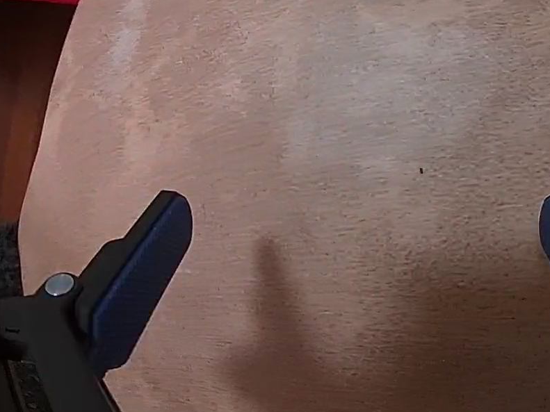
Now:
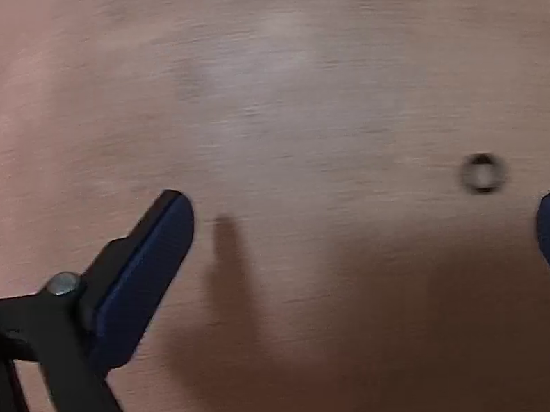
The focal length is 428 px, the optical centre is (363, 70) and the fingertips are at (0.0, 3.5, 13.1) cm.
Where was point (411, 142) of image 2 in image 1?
out of view
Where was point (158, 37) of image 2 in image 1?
[441, 19]
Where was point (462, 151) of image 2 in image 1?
out of view
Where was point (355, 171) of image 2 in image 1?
out of view
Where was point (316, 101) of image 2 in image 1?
out of view
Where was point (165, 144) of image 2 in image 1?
[456, 126]
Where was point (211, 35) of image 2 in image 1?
[503, 24]
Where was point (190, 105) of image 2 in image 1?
[483, 91]
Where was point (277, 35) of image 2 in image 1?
out of view
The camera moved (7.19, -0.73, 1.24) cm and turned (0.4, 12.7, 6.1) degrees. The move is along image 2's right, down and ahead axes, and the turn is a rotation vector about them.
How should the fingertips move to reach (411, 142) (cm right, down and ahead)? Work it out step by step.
Match in image 1: out of view, so can't triangulate
Depth by eye ~ 13.8 cm
Right of the camera = (x - centre x) * depth / focal length = (411 - 363) * 13.8 / 428 = 1.5 cm
Down from the camera = (y - centre y) * depth / focal length = (142 - 70) * 13.8 / 428 = 2.3 cm
From the fingertips = (right, down, depth) - fingertips = (1.5, 2.3, 13.8) - (0.0, 3.5, 13.1) = (1.5, -1.2, 0.7) cm
Would closing now pinch that exact spot? maybe
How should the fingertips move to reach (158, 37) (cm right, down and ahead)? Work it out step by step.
Match in image 1: (441, 19)
Lens distortion: too large to triangulate
Depth by eye ~ 15.2 cm
Right of the camera ~ -7.9 cm
Down from the camera ~ -1.3 cm
From the fingertips = (right, down, depth) - fingertips = (-7.9, -1.3, 15.2) - (0.0, 3.5, 13.1) = (-7.9, -4.8, 2.1) cm
Would closing now pinch that exact spot? no
